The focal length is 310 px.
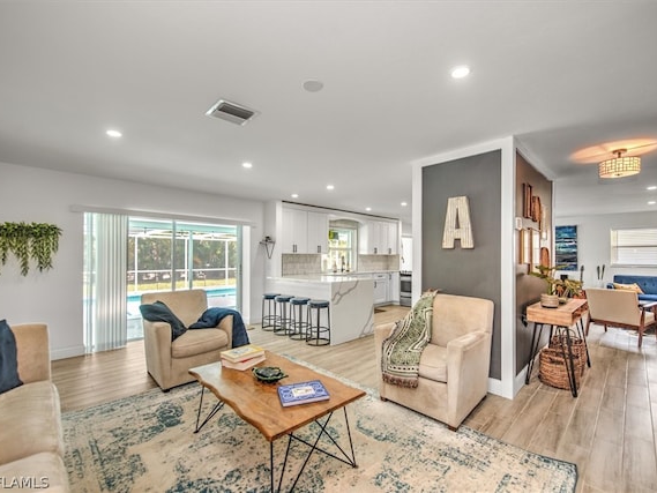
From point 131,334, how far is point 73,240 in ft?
6.19

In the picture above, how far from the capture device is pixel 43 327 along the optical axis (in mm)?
2519

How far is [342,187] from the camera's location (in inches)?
206

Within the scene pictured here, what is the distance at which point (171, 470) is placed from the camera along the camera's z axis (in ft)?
6.62

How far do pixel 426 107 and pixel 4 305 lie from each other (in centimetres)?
529

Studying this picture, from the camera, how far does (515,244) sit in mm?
3007

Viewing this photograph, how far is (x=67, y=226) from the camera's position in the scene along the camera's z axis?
4378 millimetres

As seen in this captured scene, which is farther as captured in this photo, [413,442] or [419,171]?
[419,171]

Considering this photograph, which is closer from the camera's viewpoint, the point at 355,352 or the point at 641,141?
the point at 641,141

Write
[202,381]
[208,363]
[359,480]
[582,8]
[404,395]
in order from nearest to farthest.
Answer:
[582,8]
[359,480]
[202,381]
[404,395]
[208,363]

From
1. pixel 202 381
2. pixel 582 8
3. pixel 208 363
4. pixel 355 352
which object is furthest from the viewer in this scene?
pixel 355 352

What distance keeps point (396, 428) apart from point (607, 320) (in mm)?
4735

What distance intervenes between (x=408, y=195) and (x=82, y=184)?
511cm

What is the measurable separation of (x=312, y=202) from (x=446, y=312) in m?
4.26

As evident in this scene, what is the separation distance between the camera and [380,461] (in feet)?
6.80

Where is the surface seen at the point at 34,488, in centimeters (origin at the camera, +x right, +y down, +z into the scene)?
(-111, 92, 122)

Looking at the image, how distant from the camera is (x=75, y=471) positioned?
6.66ft

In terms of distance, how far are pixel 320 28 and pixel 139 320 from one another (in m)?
5.94

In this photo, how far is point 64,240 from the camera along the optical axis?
4363 millimetres

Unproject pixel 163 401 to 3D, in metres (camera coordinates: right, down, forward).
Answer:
(-1.52, 1.43, 2.95)

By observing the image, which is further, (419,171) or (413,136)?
(419,171)

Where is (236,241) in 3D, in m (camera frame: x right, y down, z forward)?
(-1.87, -0.09, 6.46)

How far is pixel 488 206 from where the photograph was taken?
313cm
